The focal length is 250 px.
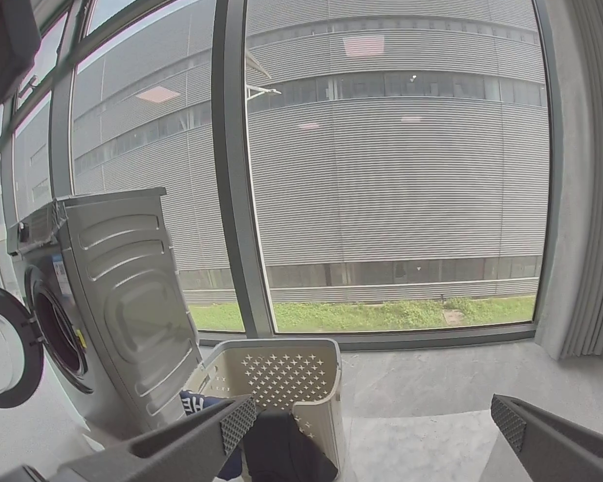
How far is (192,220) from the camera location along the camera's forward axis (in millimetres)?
1295

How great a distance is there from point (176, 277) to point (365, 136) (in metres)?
0.915

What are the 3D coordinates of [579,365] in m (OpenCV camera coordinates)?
(1.160, 0.521, 0.578)

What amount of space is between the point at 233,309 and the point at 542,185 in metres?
1.659

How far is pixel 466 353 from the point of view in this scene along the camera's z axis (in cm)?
91.6

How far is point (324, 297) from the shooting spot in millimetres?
1216

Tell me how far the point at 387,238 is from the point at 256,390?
797mm

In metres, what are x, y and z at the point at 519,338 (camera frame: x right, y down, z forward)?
(1.058, 0.472, 0.890)

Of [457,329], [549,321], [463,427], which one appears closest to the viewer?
[463,427]

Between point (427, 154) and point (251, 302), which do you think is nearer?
point (427, 154)

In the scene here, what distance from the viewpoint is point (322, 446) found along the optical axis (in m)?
0.476

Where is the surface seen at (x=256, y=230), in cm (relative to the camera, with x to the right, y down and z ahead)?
(-21.5, -5.2, 123.6)

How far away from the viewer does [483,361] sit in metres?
0.831

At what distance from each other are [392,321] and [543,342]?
0.744m

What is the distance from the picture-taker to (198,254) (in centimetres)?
132.8

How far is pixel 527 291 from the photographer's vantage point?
91.9cm

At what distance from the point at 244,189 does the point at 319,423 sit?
38.22 inches

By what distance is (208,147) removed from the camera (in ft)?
3.899

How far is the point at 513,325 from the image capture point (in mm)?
948

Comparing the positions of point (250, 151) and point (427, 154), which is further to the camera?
point (250, 151)

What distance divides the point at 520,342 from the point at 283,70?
1.710 metres

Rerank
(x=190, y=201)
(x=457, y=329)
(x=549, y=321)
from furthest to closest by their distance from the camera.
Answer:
(x=190, y=201) > (x=457, y=329) > (x=549, y=321)

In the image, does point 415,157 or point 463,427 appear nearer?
point 463,427
